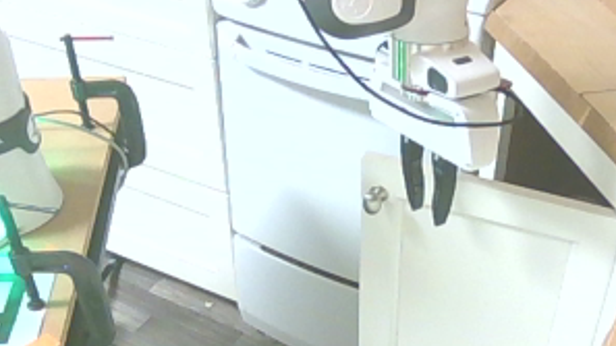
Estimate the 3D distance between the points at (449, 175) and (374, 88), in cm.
14.4
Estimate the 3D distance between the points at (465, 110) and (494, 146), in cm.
5.5
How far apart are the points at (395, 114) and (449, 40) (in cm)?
13.6
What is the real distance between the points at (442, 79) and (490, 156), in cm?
9.7
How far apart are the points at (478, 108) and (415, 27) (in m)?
0.104
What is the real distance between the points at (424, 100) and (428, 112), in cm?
1.4
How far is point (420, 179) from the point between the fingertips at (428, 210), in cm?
3.9
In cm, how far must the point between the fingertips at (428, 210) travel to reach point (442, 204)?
3.9
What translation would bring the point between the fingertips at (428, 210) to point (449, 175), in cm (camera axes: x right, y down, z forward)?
2.1, -3.8, -5.9
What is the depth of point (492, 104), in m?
0.842
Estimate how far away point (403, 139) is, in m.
0.960
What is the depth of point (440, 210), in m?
0.949
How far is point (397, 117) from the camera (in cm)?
94.4
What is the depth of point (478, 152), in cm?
84.5
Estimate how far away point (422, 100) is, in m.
0.896
